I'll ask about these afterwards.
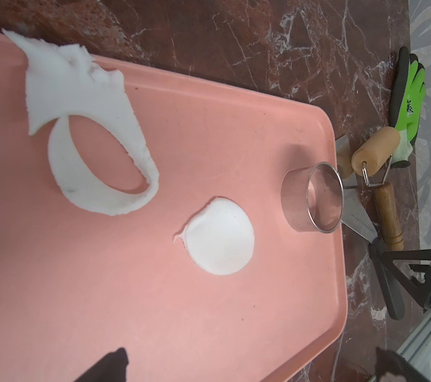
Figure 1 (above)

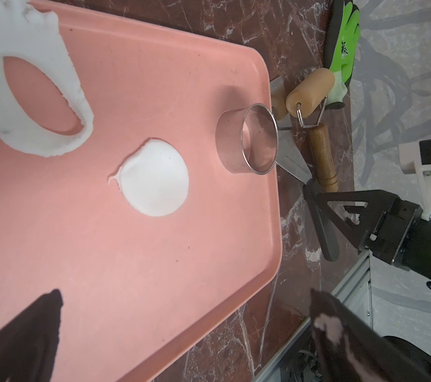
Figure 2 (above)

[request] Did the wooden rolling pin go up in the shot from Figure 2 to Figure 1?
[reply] no
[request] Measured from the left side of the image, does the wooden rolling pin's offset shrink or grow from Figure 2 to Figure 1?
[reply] grow
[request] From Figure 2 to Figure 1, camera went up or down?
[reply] up
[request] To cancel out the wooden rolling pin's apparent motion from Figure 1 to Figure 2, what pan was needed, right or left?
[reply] left
